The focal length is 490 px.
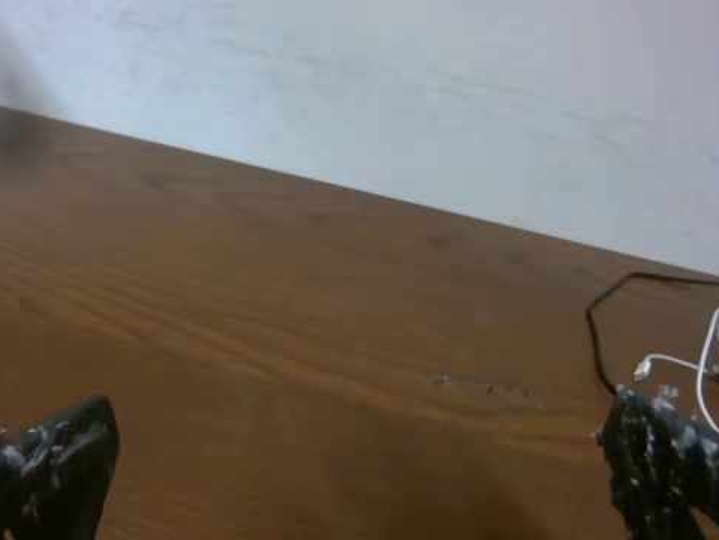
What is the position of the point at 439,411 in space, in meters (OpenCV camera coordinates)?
(0.054, 0.096, 0.331)

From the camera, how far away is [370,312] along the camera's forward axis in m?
0.411

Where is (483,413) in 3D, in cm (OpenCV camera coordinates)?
(8.5, 9.9, 33.7)

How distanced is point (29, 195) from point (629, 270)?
0.651 m

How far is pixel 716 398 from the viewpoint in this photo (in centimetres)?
39.4

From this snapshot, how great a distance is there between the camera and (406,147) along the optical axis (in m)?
0.596

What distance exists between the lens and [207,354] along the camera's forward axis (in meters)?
0.337

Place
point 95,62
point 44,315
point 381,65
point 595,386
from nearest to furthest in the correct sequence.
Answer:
point 44,315 < point 595,386 < point 381,65 < point 95,62

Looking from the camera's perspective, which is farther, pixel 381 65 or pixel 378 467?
pixel 381 65

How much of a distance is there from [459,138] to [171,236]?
344 mm

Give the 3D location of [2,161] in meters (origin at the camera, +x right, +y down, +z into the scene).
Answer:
(-0.395, -0.120, 0.524)

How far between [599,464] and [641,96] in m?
0.405

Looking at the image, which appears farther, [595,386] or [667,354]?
[667,354]

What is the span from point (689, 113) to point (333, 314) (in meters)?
0.448

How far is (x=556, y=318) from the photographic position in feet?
1.480

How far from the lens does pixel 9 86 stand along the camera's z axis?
25.62 inches

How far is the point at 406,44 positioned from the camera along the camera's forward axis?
54.3 cm

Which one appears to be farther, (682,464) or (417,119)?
(417,119)

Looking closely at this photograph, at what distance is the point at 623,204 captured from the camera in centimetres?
58.2

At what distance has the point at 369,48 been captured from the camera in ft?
1.807

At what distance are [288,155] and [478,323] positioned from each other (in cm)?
34.2

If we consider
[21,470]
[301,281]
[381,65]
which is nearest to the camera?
[21,470]

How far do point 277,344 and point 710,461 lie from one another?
0.312m
